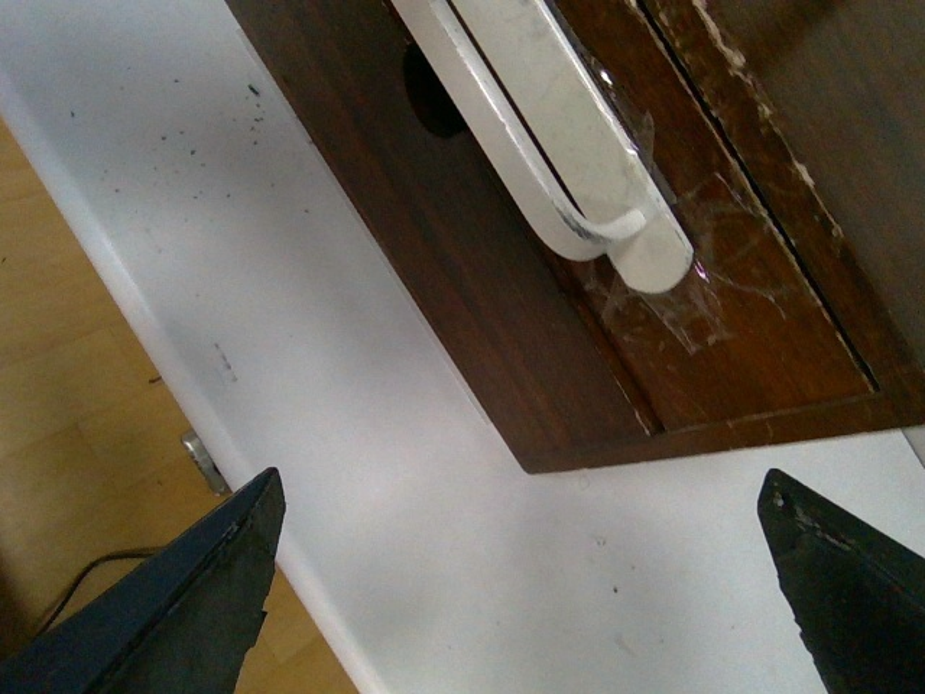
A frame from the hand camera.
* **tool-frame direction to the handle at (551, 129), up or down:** up
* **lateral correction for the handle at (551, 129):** right
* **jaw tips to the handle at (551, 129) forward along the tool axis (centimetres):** 12.6
